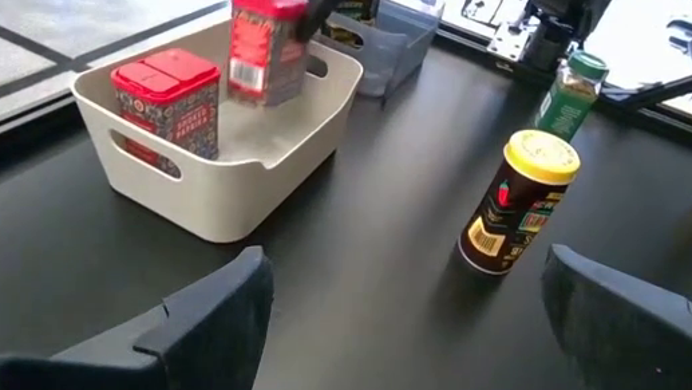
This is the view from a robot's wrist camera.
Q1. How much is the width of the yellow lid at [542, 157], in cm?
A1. 4.7 cm.

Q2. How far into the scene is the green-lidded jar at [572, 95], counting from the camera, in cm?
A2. 47.3 cm.

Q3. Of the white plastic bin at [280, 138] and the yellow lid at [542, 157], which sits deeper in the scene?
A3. The white plastic bin.

